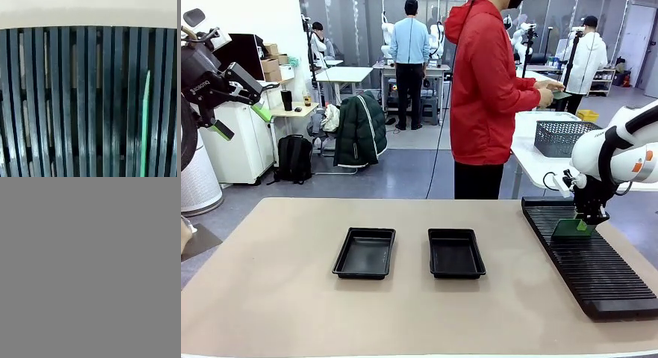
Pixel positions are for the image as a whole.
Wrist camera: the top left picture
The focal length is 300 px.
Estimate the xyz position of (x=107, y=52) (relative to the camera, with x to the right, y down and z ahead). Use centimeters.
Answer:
(1.1, -2.2, 17.5)

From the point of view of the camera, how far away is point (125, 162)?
194mm

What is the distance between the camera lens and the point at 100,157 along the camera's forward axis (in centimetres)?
19.4

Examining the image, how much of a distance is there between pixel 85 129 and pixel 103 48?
5.3 cm

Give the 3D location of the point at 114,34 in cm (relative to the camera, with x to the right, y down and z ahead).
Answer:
(1.5, -3.3, 17.6)

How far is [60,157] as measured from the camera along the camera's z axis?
19.2 centimetres

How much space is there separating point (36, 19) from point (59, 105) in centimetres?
6.2

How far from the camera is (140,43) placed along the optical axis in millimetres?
176

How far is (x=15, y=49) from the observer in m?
0.177

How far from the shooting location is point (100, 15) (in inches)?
7.59

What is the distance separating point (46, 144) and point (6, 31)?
77 mm

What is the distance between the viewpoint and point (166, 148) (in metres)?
0.193

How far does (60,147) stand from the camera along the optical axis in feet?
0.624

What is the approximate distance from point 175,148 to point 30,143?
9.9 cm
